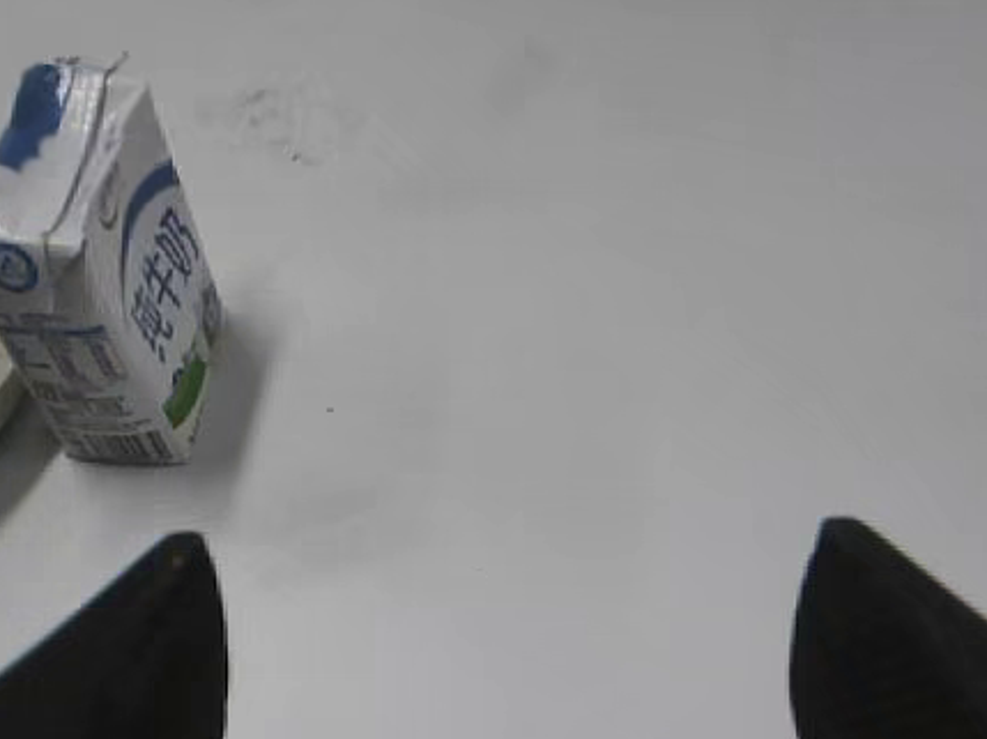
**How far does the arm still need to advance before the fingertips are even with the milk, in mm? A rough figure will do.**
148 mm

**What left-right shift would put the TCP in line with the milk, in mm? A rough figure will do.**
Left 94 mm

